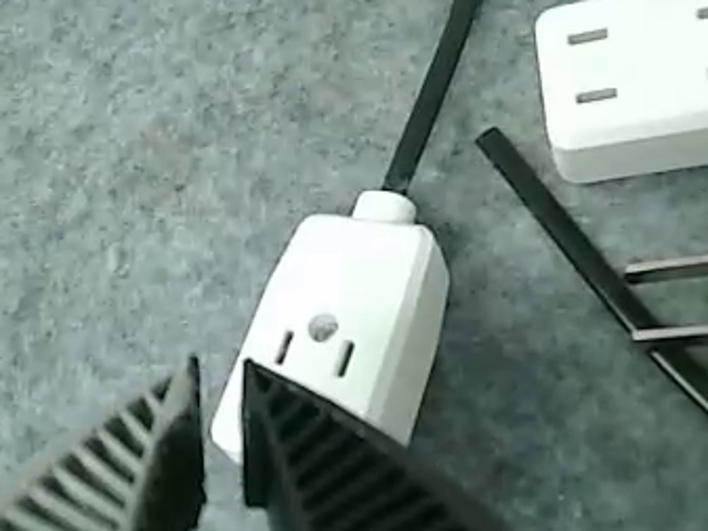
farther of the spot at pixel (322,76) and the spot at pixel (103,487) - the spot at pixel (322,76)
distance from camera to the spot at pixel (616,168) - 0.177 m
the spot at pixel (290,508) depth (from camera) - 0.101 m
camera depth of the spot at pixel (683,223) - 0.177 m
